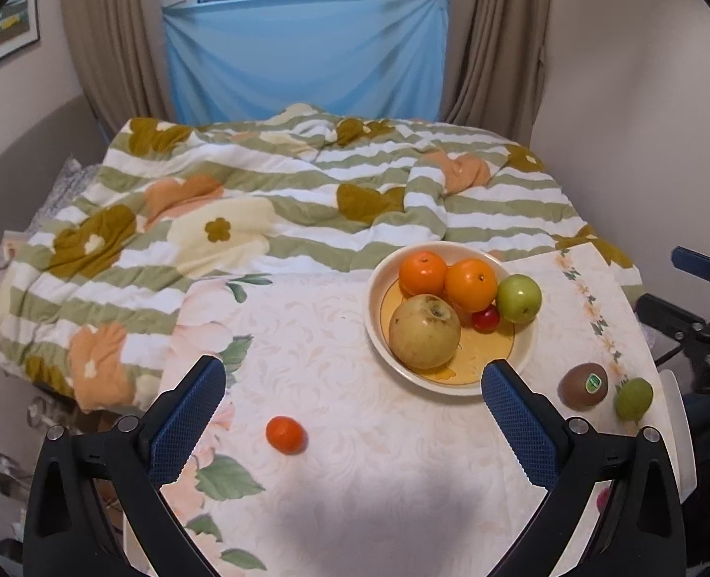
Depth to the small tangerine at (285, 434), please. Roughly 23.9 cm.
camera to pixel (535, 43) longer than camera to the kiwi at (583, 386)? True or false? true
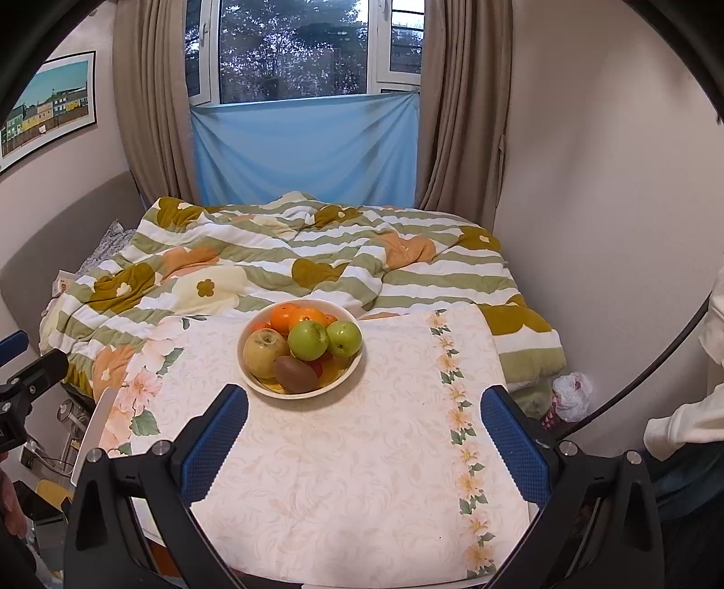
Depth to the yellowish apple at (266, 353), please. Roughly 36.0 cm.
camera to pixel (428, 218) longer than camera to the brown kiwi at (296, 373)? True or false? true
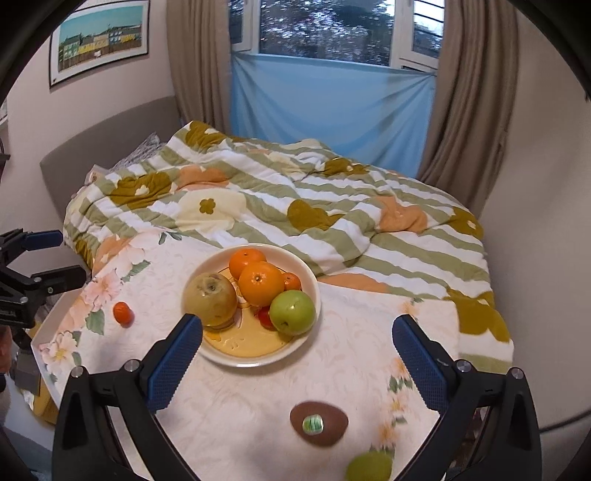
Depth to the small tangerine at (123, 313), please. Roughly 26.8 cm.
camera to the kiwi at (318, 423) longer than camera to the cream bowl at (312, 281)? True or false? false
